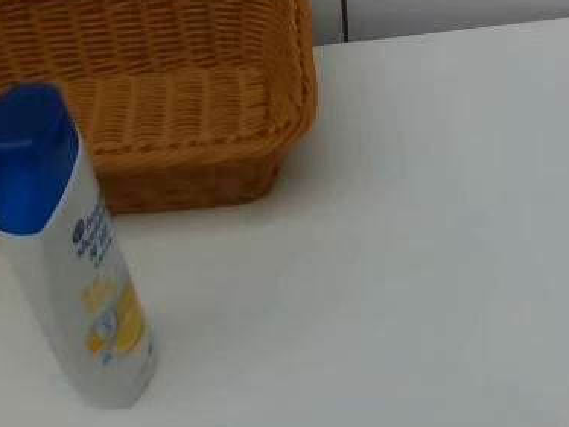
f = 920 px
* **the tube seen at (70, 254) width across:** 4.6 cm
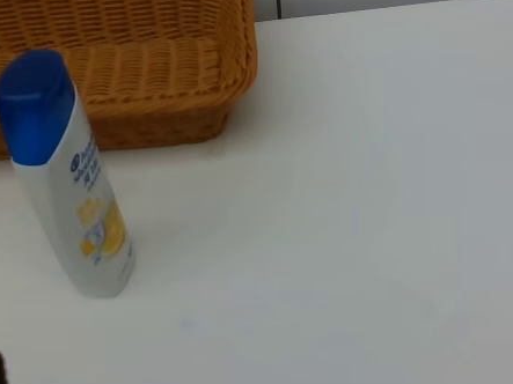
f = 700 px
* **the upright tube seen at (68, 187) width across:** 4.8 cm
